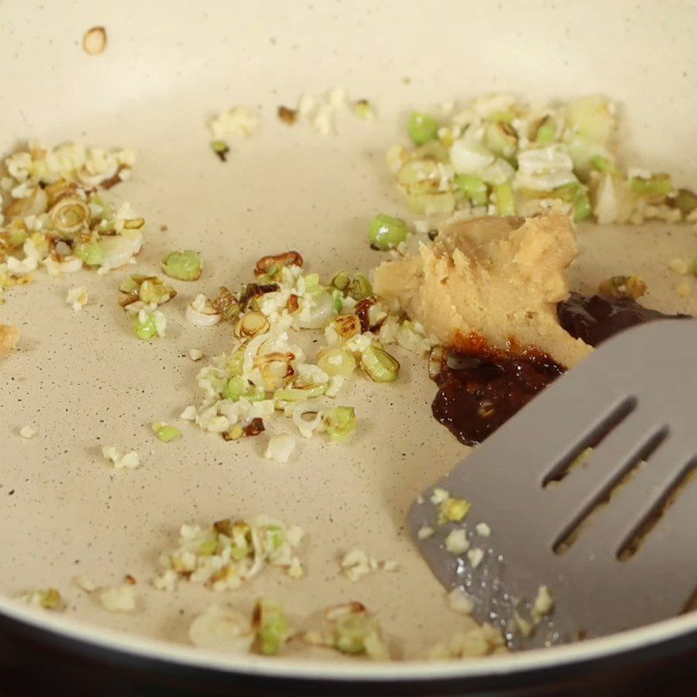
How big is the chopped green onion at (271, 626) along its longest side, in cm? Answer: 1.2
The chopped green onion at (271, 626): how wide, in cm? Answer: 0.7
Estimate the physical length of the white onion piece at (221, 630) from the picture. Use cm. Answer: 1.4
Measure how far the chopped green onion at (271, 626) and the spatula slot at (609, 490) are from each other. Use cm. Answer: 8.1
